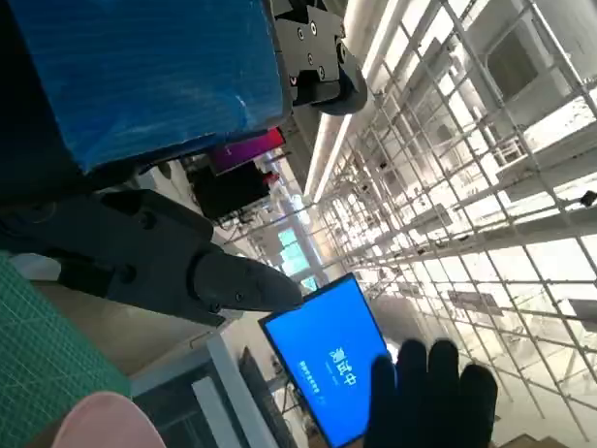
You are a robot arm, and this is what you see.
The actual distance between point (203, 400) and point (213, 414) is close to 0.045 m.
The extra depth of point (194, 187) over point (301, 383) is 0.614 m.
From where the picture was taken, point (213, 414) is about 0.975 m away.
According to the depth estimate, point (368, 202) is 5.389 m from the camera.
